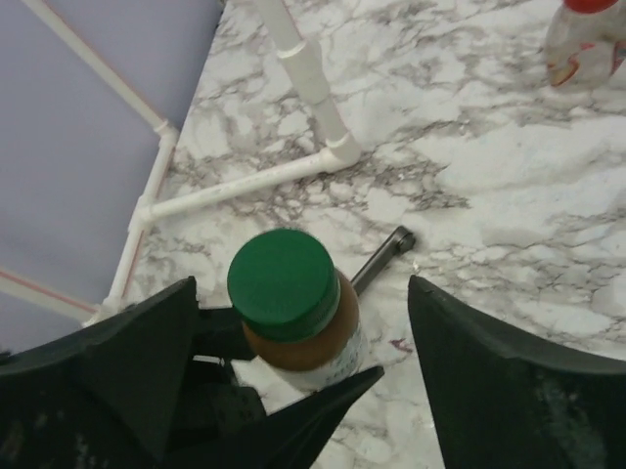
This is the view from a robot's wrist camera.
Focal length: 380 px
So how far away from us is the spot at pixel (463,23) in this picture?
About 18.4 inches.
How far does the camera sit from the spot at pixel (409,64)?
That's 19.5 inches.
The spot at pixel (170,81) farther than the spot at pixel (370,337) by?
Around 11.0 inches deeper.
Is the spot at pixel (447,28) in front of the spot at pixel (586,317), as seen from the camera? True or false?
False.
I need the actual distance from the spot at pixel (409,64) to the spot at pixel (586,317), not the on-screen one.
Somewhere around 14.0 inches.
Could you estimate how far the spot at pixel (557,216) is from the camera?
14.6 inches from the camera.
